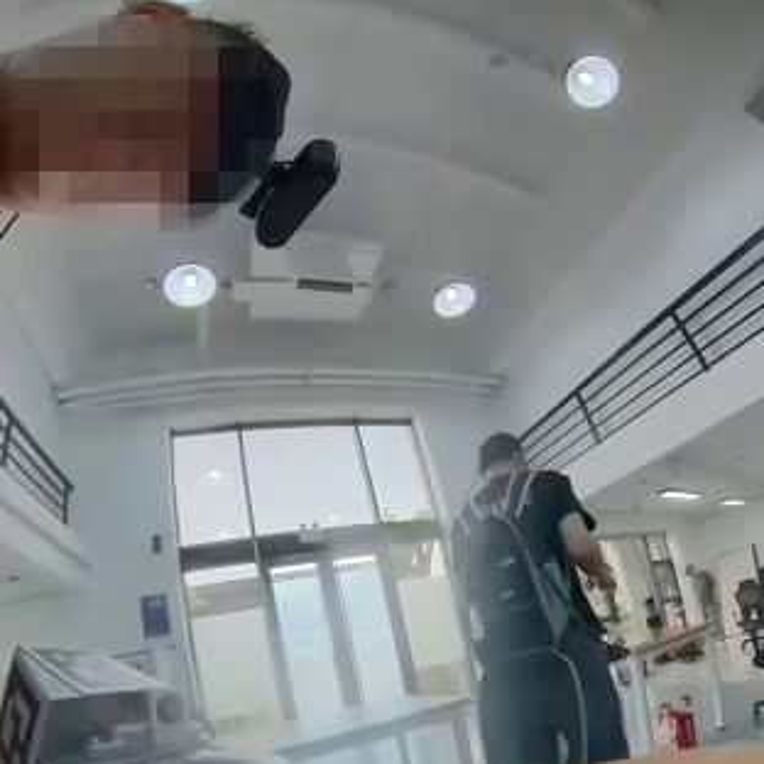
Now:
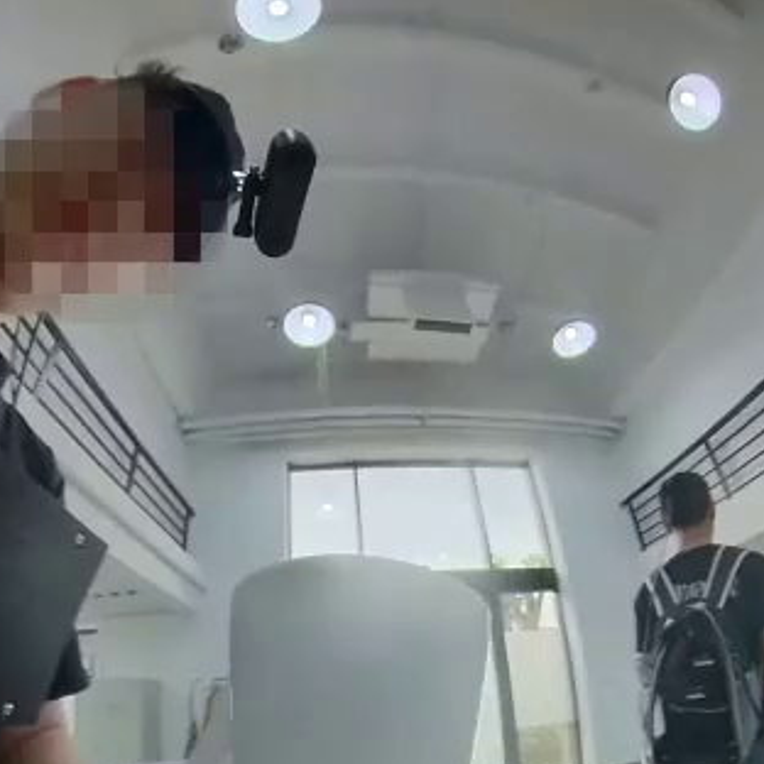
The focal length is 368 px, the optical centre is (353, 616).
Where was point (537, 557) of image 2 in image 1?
[423, 509]
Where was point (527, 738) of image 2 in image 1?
[426, 676]
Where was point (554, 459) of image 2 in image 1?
[436, 415]
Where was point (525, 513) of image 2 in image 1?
[410, 468]
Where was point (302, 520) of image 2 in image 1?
[187, 486]
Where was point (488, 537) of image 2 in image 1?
[375, 493]
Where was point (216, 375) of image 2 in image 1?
[92, 341]
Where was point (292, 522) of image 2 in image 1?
[177, 489]
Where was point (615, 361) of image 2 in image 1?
[495, 321]
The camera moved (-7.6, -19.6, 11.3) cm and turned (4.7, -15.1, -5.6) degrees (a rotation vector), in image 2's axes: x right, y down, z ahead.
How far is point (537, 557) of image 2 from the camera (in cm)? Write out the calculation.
In image 1: (423, 509)
Lens distortion: too large to triangulate
Estimated depth ≈ 605.6 cm
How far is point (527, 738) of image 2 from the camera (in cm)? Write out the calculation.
In image 1: (426, 676)
Lens distortion: too large to triangulate
Estimated depth ≈ 542.0 cm
